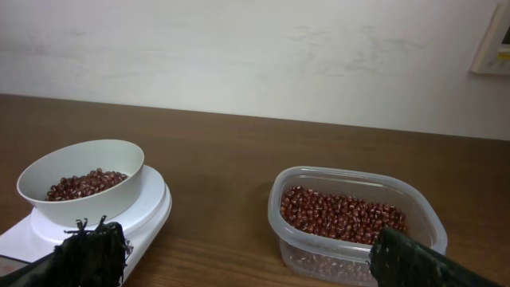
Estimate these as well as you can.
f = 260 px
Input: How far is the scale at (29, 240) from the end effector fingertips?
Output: It measures 11.9 inches.
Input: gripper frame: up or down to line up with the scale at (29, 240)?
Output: Move the gripper down.
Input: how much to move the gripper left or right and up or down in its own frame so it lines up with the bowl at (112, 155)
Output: Move 7.3 inches to the left and 3.3 inches down.
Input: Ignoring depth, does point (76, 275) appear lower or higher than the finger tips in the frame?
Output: In the frame, point (76, 275) appears lower than the finger tips.
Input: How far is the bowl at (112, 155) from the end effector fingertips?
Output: It measures 12.0 inches.
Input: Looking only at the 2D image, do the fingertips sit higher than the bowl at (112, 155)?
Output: No.
